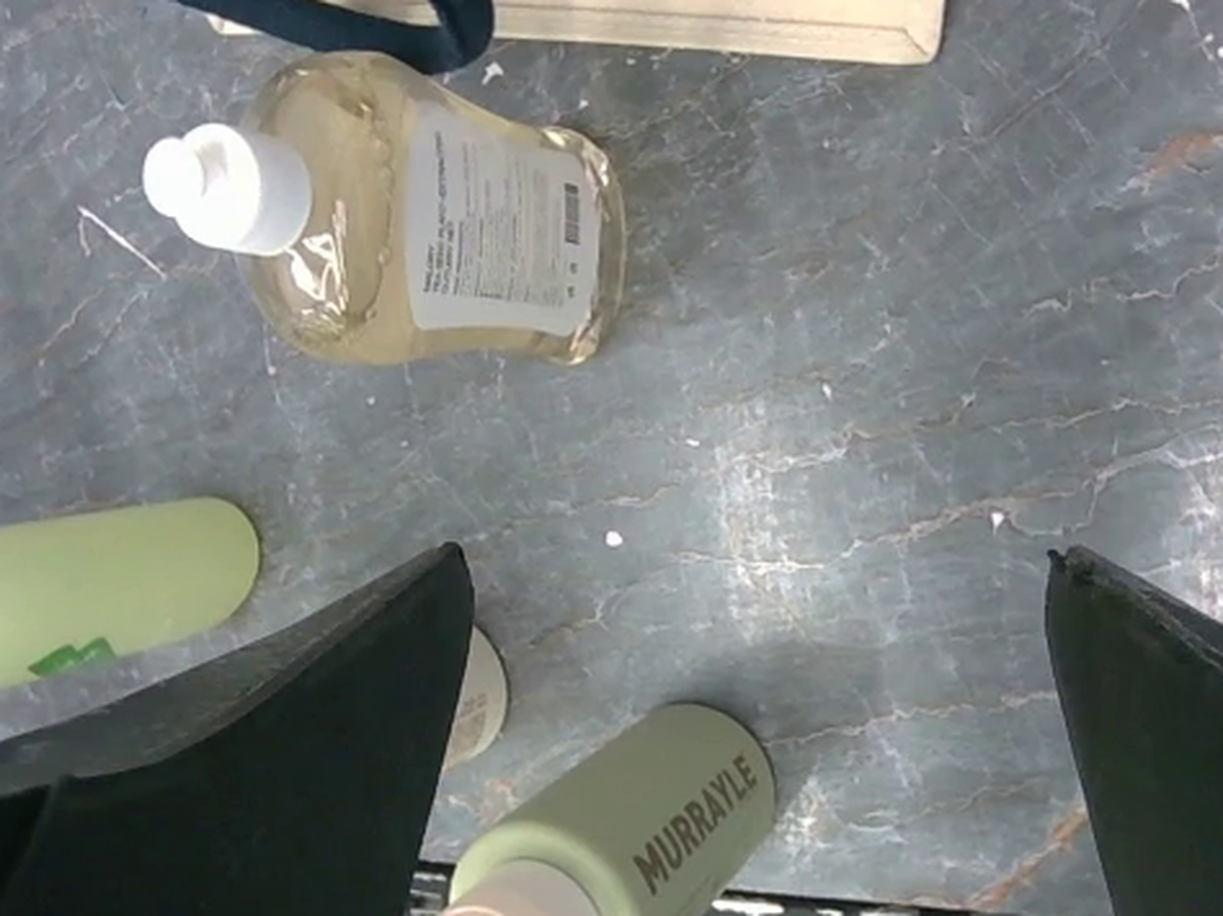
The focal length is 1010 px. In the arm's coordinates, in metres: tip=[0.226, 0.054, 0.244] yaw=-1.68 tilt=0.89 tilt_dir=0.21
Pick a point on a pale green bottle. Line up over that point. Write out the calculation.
Pale green bottle: at (58, 594)
Going straight down, the gripper lands at: (989, 480)
Offset right in the picture ~ -0.348 m
Offset up in the picture ~ -0.048 m
Picture right, in the arm's axes = (cos(yaw), sin(yaw)) = (cos(-1.68), sin(-1.68)) = (-0.109, -0.994)
Picture up, in the arm's axes = (-sin(yaw), cos(yaw)) = (0.994, -0.109)
Move = offset right * picture right + offset up * picture up = -0.348 * (-0.109, -0.994) + (-0.048) * (0.994, -0.109) = (-0.010, 0.351) m
New position = tip + move = (0.226, 0.054) + (-0.010, 0.351) = (0.216, 0.405) m
Length of the move = sqrt((-0.010)**2 + 0.351**2) = 0.351 m
Lined up before moving (within 0.02 m)? 0.351 >= 0.02, so no
